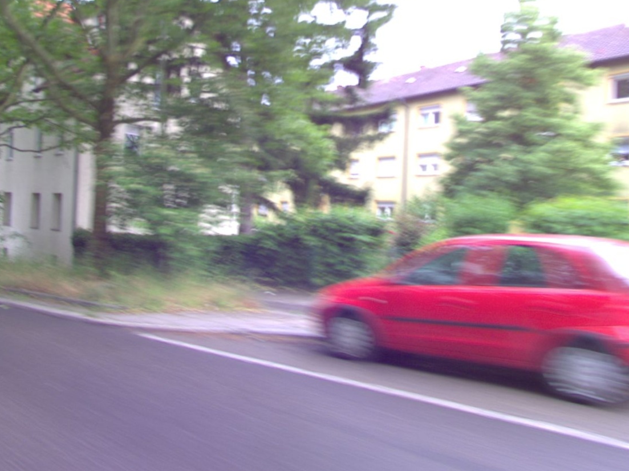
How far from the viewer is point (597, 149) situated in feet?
50.7

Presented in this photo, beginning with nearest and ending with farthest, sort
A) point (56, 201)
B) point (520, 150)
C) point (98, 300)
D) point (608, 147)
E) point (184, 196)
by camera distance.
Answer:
point (98, 300) < point (184, 196) < point (520, 150) < point (608, 147) < point (56, 201)

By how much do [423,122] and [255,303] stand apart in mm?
25969

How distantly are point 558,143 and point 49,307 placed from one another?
36.8 feet

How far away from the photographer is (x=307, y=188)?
21128 millimetres

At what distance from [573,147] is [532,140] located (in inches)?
137

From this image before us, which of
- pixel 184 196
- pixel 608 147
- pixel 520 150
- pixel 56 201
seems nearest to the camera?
pixel 184 196

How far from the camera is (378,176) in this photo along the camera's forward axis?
3659 cm

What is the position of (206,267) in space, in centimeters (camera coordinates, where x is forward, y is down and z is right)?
(1162, 64, -220)

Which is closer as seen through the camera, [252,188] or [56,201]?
[252,188]

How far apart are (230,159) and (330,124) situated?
31.2 feet

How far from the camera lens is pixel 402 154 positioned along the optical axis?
1370 inches

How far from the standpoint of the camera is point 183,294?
993 centimetres

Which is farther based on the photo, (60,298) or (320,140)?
(320,140)

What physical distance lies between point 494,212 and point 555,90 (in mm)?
4532

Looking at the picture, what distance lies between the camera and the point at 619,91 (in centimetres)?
2773

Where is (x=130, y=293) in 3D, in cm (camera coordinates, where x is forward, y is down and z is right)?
(984, 97, -318)

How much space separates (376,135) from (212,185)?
391 inches

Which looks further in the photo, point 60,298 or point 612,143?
point 612,143

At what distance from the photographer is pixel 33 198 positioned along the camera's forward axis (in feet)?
85.1

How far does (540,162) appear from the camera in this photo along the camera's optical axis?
13676 mm

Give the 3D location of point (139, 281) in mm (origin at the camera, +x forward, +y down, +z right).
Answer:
(9749, 767, -2996)

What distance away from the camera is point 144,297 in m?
9.54
